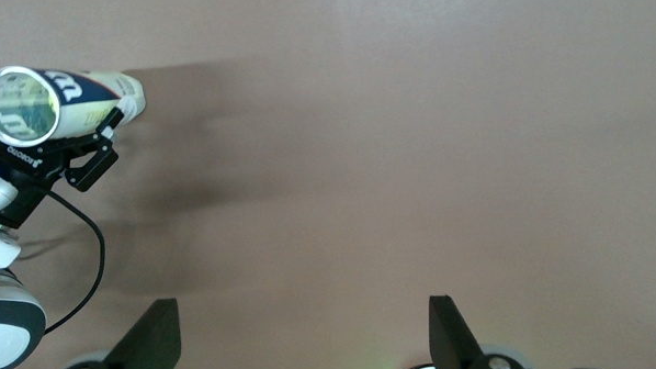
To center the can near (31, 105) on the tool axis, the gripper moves 0.278 metres to the left and 0.073 metres up.
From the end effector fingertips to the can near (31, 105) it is 0.383 metres.
